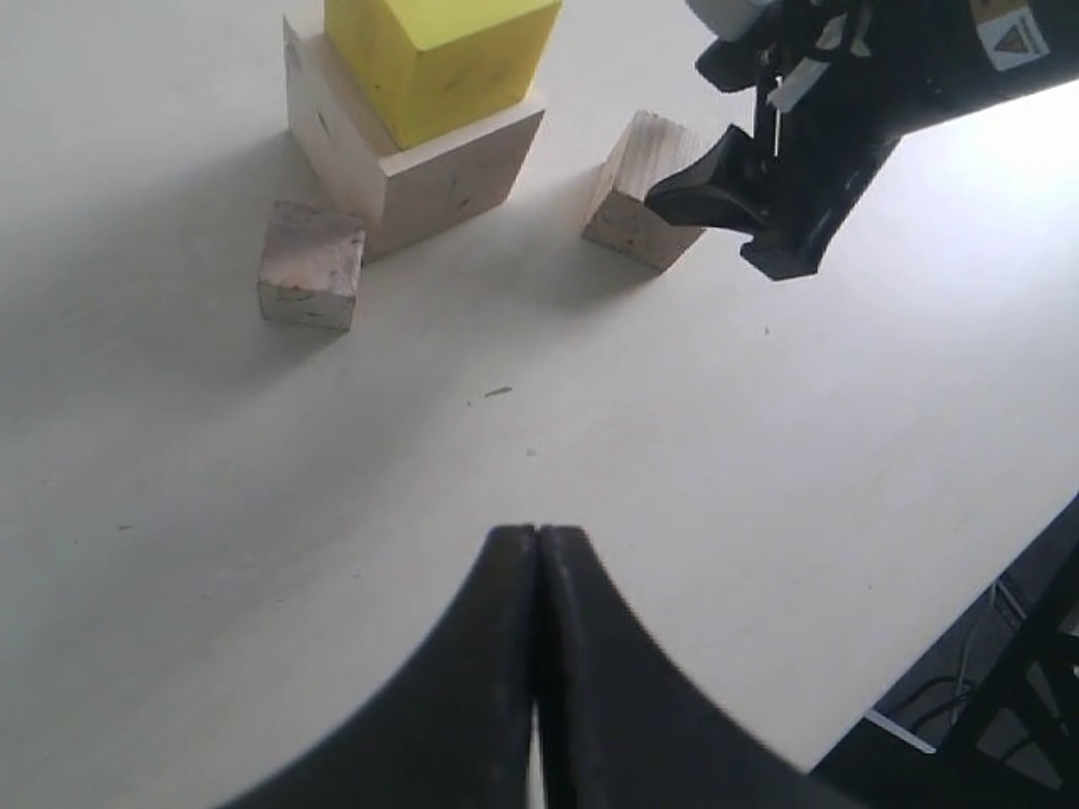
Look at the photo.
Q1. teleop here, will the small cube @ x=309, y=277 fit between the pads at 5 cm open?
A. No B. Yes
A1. B.

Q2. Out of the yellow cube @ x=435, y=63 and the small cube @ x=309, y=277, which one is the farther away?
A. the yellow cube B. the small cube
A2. B.

